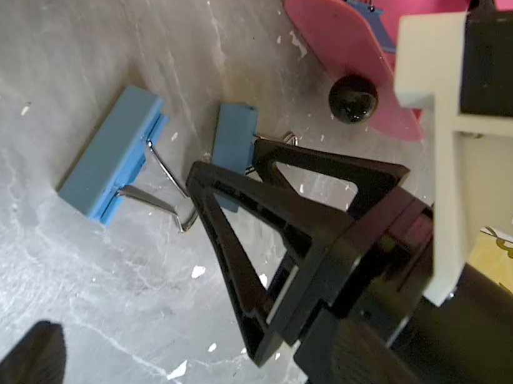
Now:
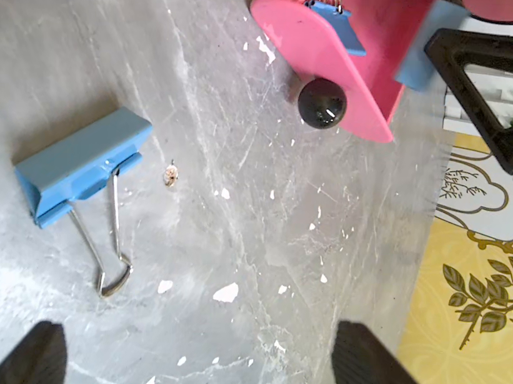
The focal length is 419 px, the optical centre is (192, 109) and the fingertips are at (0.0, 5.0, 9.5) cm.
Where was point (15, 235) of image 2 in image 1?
[64, 210]
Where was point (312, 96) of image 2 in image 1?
[342, 92]
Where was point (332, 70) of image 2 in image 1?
[364, 66]
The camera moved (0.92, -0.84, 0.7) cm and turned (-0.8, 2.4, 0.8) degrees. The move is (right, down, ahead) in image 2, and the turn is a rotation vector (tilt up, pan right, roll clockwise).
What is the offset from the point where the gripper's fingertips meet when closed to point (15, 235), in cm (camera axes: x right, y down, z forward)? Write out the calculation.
In image 1: (64, 210)
Lens distortion: small
Corrected for the turn = (64, 210) rotated by (0.8, -2.4, -0.8) degrees = (46, 207)
Disparity in x = 46 - 15 = 31 px
Pixels from centre = 46 - 192 = -146 px
Depth = (focal length * move right - pixels from centre * move ahead) / disparity = (419 * 0.92 - (-146) * 0.7) / 31 = (385.48 - (-102.2)) / 31 = 487.68 / 31 = 15.7 cm
Right of the camera ≈ -6.6 cm
Down from the camera ≈ 4.4 cm
From the fingertips = (right, down, depth) - fingertips = (-6.6, 4.4, 15.7) - (0.0, 5.0, 9.5) = (-6.6, -0.6, 6.2) cm
Between the fingers? no
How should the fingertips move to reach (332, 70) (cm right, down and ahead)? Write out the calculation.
In image 1: (364, 66)
Lens distortion: small
Corrected for the turn = (364, 66) rotated by (0.8, -2.4, -0.8) degrees = (343, 59)
Disparity in x = 343 - 332 = 11 px
Pixels from centre = 343 - 192 = 151 px
Depth = (focal length * move right - pixels from centre * move ahead) / disparity = (419 * 0.92 - 151 * 0.7) / 11 = (385.48 - 105.7) / 11 = 279.78 / 11 = 25.4 cm
Right of the camera ≈ 8.5 cm
Down from the camera ≈ -2.2 cm
From the fingertips = (right, down, depth) - fingertips = (8.5, -2.2, 25.4) - (0.0, 5.0, 9.5) = (8.5, -7.2, 15.9) cm
Between the fingers? no
